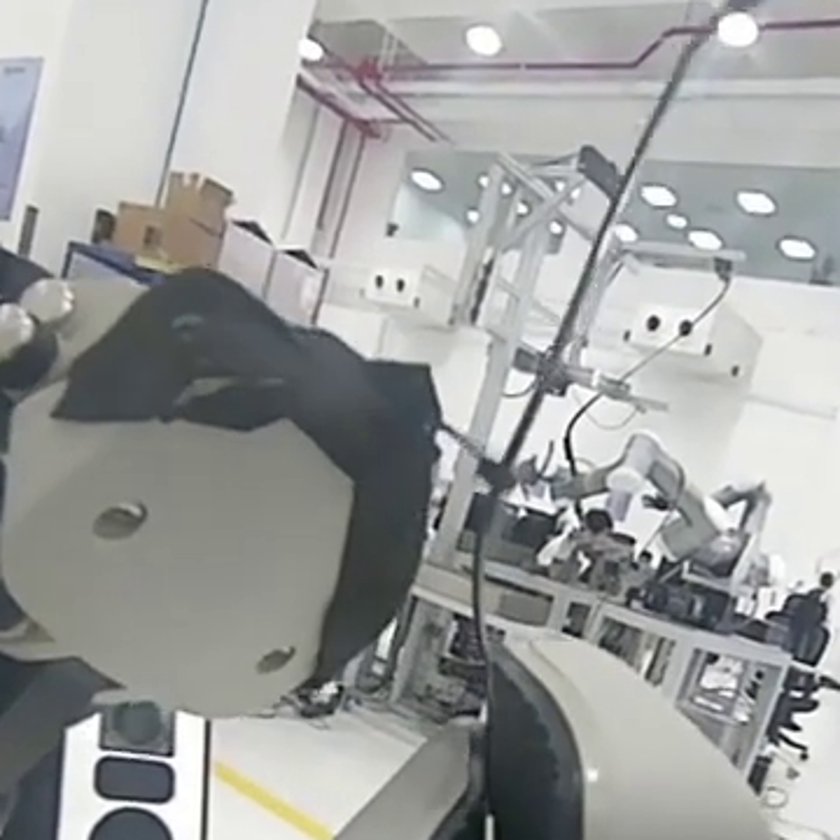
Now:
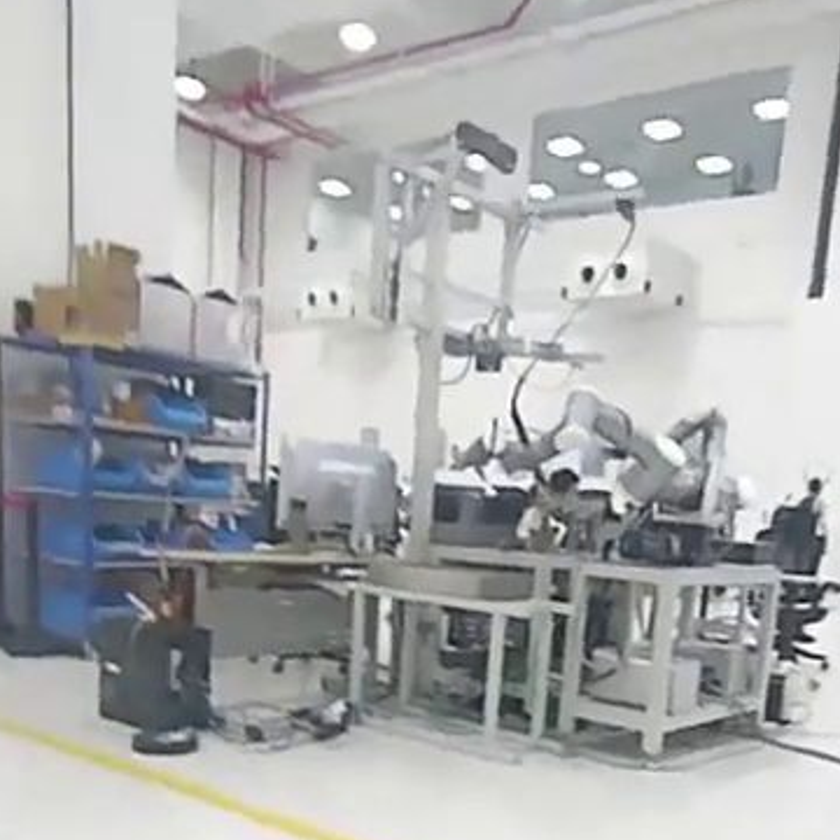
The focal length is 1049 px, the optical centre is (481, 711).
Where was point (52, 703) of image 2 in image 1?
hidden
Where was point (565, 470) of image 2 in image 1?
[602, 509]
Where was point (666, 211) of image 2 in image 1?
[743, 281]
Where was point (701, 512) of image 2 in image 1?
[729, 580]
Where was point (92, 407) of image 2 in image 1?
hidden
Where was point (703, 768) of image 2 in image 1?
hidden
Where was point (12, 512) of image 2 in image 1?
hidden
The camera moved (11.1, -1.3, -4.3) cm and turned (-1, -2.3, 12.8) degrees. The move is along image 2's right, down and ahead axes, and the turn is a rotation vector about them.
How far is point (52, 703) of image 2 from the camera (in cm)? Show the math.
In image 1: hidden, so can't triangulate
Depth by eye ≈ 417.8 cm
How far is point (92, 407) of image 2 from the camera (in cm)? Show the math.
In image 1: hidden, so can't triangulate
Depth by eye ≈ 467.2 cm
